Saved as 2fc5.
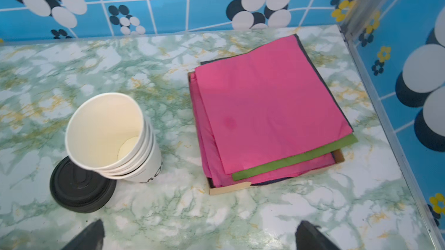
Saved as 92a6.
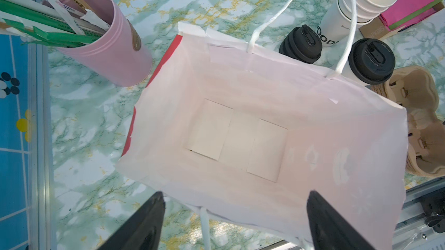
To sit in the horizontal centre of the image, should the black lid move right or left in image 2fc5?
Right.
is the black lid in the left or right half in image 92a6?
Right.
